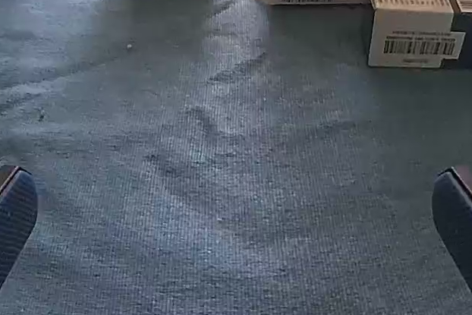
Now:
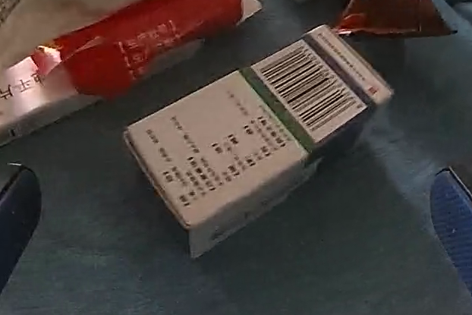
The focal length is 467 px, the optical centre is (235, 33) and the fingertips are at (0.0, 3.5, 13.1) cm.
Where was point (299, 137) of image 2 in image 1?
[453, 6]
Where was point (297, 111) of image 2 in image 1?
out of view
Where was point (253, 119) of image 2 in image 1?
out of view
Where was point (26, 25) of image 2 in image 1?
out of view
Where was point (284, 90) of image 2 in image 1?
out of view
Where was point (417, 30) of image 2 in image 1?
out of view
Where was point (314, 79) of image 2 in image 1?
out of view
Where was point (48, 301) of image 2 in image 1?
[305, 76]
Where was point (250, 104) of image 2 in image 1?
out of view
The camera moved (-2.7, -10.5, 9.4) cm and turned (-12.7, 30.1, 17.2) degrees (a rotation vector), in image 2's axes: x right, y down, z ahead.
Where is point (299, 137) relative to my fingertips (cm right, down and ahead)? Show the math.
In image 1: (453, 6)
Lens distortion: significant, but it mostly cancels in the depth
With the camera's turn undone = (453, 6) rotated by (12.7, -30.1, -17.2) degrees = (167, -120)
Parallax in y = -120 − 137 = -257 px
Pixels from centre = -120 − 33 = -153 px
Depth = (focal length × move down − pixels from centre × move ahead) / parallax = (467 × (-10.5) − (-153) × 9.4) / (-257) = (-4903.5 − (-1438.2)) / (-257) = -3465.3 / (-257) = 13.5 cm
Right of the camera = (x − centre x) × depth / focal length = (299 − 235) × 13.5 / 467 = 1.9 cm
Down from the camera = (y − centre y) × depth / focal length = (137 − 33) × 13.5 / 467 = 3.0 cm
From the fingertips = (right, down, depth) − fingertips = (1.9, 3.0, 13.5) − (0.0, 3.5, 13.1) = (1.9, -0.5, 0.4) cm
If I closed now, would that point be between the fingertips? maybe
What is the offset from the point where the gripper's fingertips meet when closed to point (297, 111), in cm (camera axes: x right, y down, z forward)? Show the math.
In image 1: out of view, so can't triangulate
Estimated depth ≈ 13.6 cm
Right of the camera = (x − centre x) × depth / focal length = (297 − 235) × 13.6 / 467 = 1.8 cm
Down from the camera = (y − centre y) × depth / focal length = (111 − 33) × 13.6 / 467 = 2.3 cm
From the fingertips = (right, down, depth) − fingertips = (1.8, 2.3, 13.6) − (0.0, 3.5, 13.1) = (1.8, -1.2, 0.5) cm
If I closed now, would that point be between the fingertips? maybe
